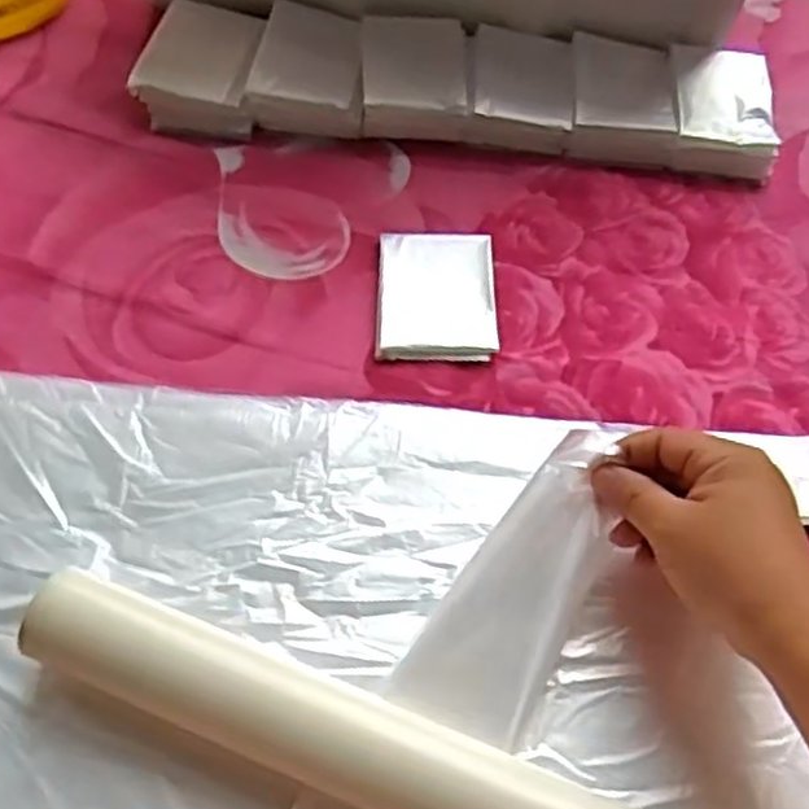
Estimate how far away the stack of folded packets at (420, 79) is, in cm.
55.3
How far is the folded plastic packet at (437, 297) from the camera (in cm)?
48.3
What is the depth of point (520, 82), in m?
0.542
